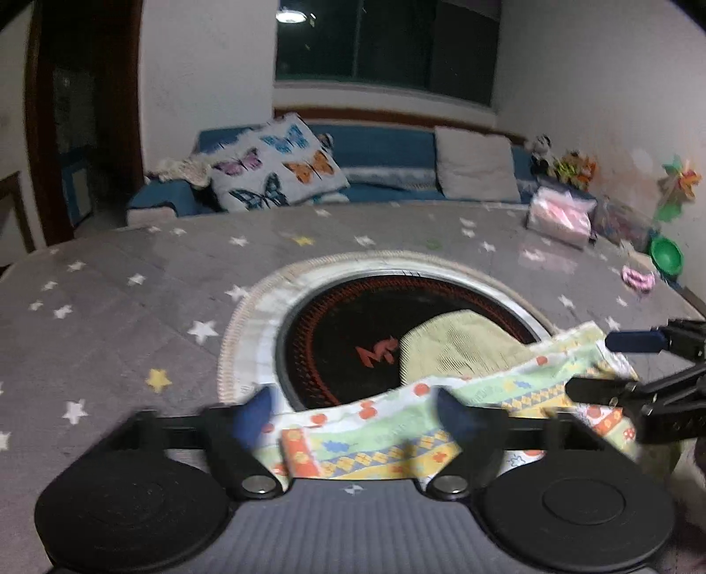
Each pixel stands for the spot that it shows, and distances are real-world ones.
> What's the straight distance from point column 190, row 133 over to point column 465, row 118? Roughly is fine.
223 cm
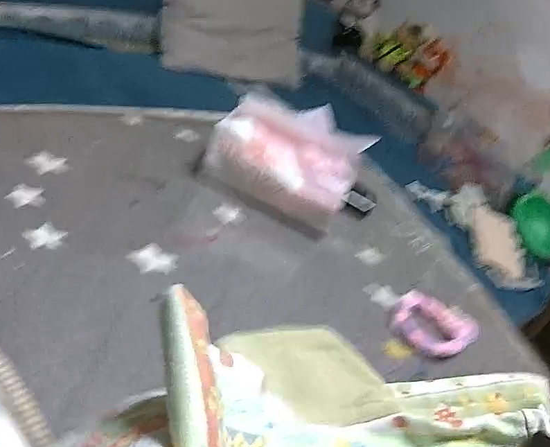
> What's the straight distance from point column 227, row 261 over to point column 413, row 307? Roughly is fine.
16 cm
